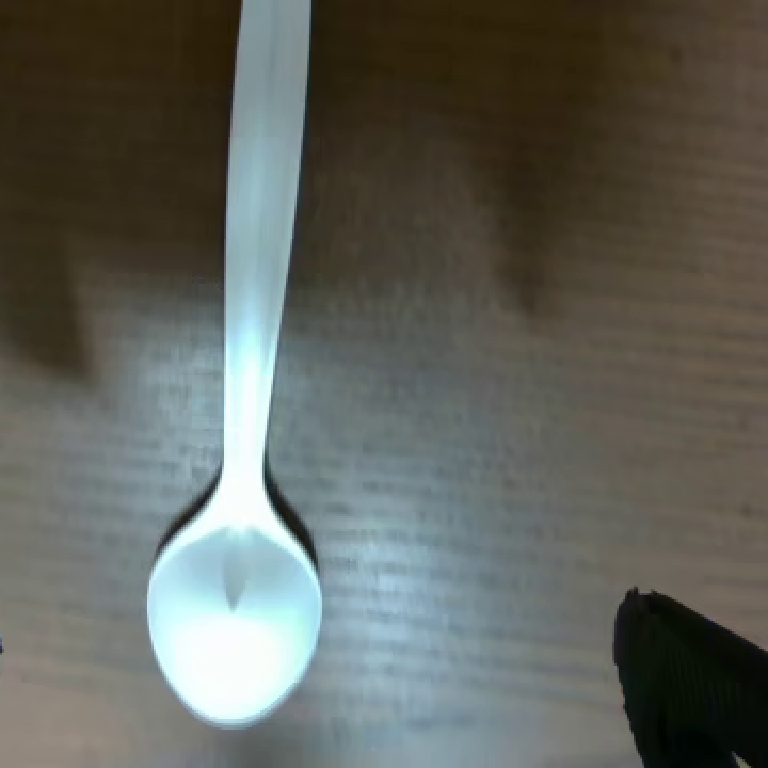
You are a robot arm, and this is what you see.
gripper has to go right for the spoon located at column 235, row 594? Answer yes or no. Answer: no
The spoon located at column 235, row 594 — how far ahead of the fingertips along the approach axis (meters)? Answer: 0.038
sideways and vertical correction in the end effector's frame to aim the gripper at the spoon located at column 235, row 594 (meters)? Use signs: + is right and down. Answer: (-0.012, 0.029)
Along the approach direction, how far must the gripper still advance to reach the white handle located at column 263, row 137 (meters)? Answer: 0.049
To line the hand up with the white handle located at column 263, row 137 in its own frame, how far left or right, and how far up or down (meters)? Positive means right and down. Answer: (-0.005, -0.059)
